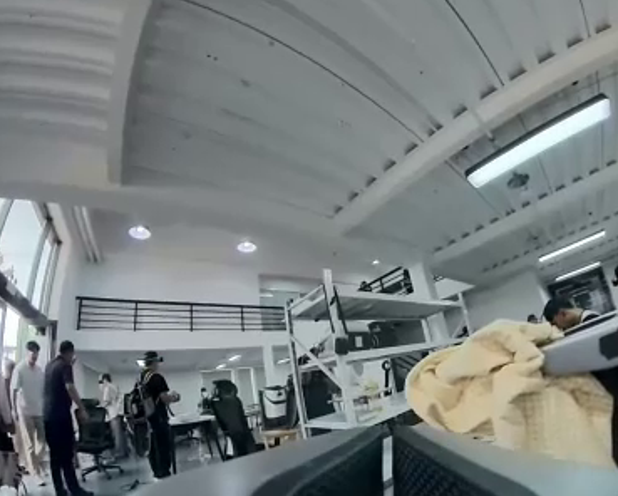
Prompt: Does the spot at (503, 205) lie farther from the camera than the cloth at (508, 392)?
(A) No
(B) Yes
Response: (B)

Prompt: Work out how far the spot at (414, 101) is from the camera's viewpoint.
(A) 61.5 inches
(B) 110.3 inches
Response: (A)

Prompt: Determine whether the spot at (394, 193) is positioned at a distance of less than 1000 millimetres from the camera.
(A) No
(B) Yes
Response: (A)

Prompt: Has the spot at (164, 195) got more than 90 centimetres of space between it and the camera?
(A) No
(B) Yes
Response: (B)

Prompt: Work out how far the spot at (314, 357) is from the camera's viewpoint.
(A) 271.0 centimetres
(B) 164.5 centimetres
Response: (B)

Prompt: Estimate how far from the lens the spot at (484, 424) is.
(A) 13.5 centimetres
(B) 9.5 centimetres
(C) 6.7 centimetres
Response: (A)

